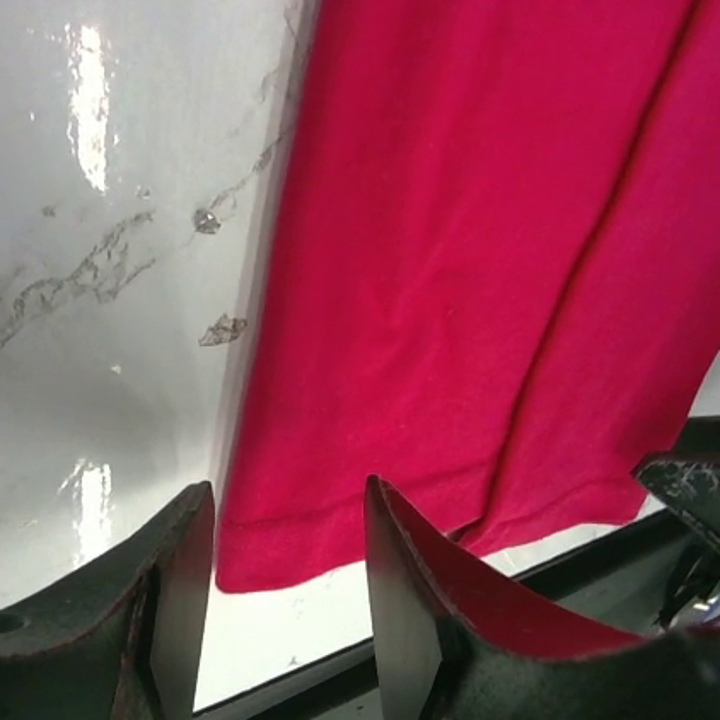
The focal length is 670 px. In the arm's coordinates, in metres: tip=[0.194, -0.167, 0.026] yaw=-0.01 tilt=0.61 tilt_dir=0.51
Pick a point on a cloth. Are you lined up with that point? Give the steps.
Cloth: at (546, 193)
Where the gripper would land, going straight down: (246, 450)
Gap right in the image ≈ 0.091 m
Gap up in the image ≈ 0.049 m
Image right, in the arm's axes = (cos(yaw), sin(yaw)) = (cos(-0.01), sin(-0.01)) = (1.000, -0.010)
Image up, in the arm's axes = (-sin(yaw), cos(yaw)) = (0.010, 1.000)
Move = gap right * image right + gap up * image up = 0.091 * (1.000, -0.010) + 0.049 * (0.010, 1.000) = (0.091, 0.048) m
New position = tip + move = (0.194, -0.167) + (0.091, 0.048) = (0.285, -0.119) m
Length of the move = sqrt(0.091^2 + 0.048^2) = 0.103 m
Lined up (within 0.02 m)? 0.103 >= 0.02, so no
